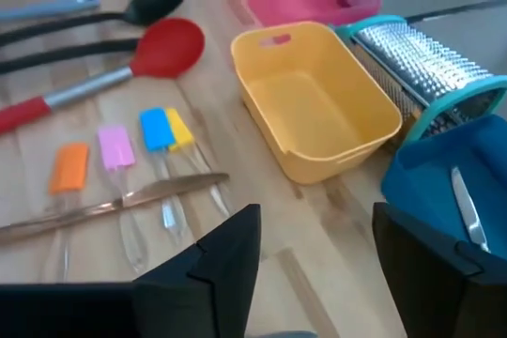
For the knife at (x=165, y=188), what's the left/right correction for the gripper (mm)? 154 millimetres to the left
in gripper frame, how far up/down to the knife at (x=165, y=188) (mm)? 85 millimetres down
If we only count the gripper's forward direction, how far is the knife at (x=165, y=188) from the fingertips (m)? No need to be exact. 0.21 metres
